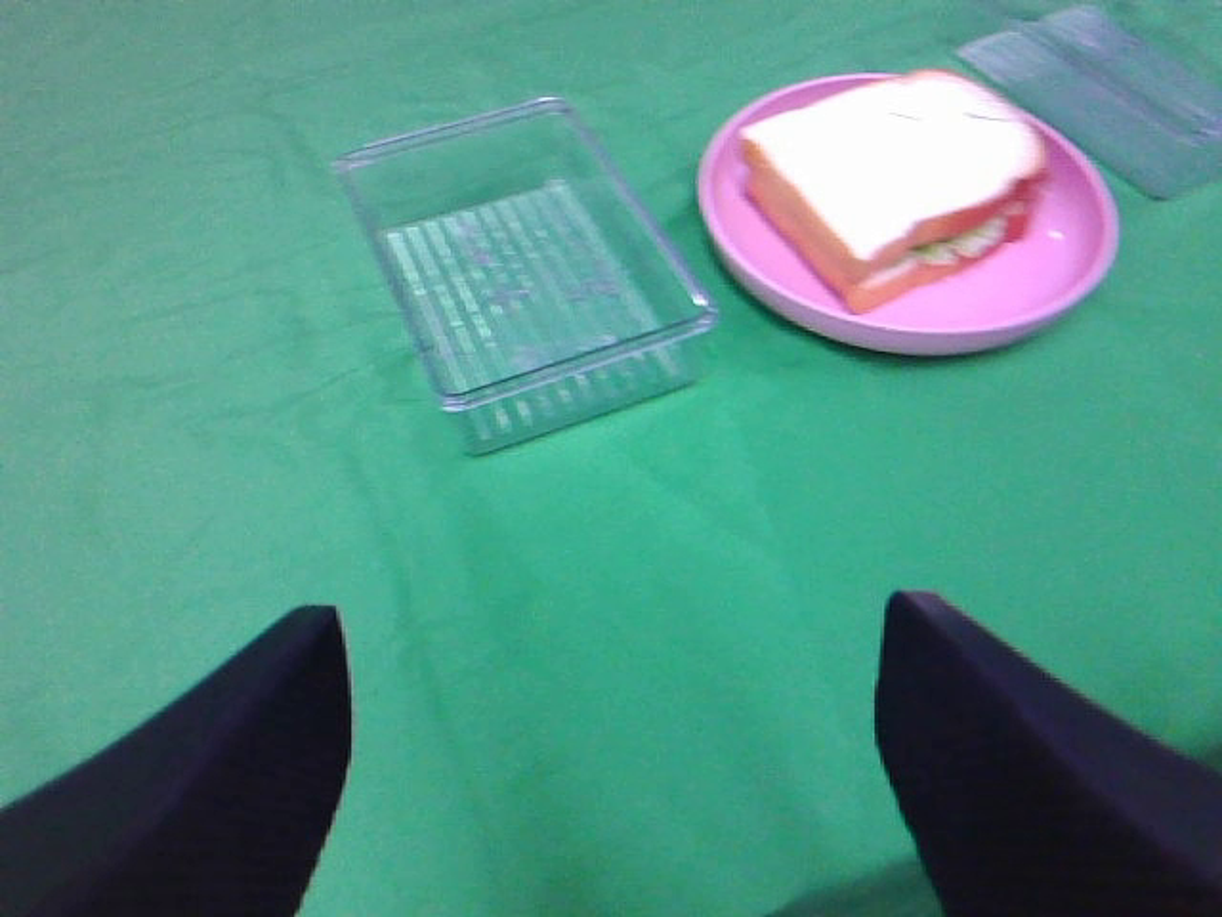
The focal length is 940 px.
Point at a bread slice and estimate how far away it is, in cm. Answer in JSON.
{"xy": [898, 180], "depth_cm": 48.0}
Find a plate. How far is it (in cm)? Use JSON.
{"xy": [999, 300], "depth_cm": 48.4}
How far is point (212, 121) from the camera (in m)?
0.610
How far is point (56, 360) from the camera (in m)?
0.484
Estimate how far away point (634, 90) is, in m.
0.618
